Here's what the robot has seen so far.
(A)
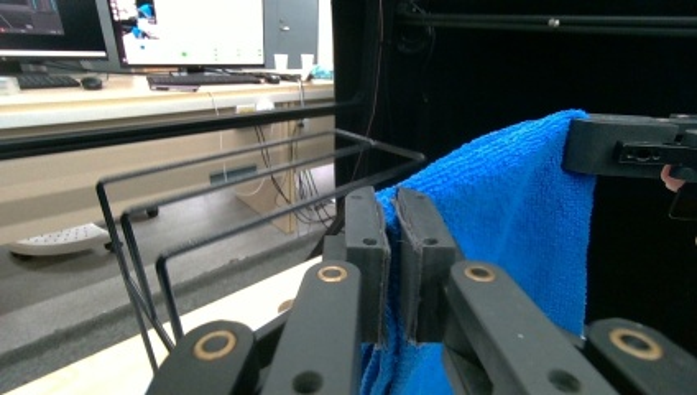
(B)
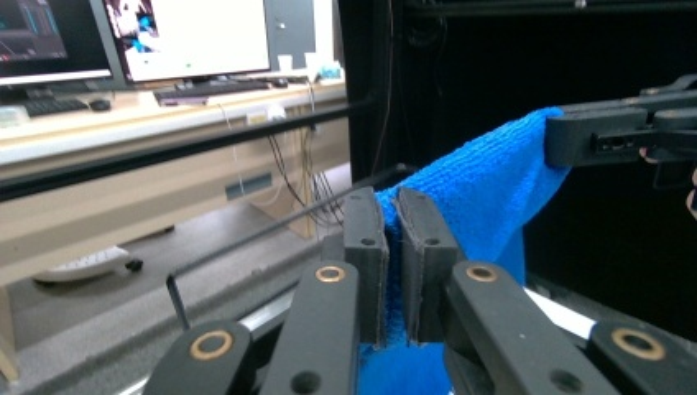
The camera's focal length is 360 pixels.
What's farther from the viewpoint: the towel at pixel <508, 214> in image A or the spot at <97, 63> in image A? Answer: The spot at <97, 63> in image A.
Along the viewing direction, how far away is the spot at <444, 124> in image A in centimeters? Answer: 145.0 centimetres.
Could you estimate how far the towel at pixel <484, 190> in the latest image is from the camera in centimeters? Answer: 13.9 centimetres.
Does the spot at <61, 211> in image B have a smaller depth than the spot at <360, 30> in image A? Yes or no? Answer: Yes.
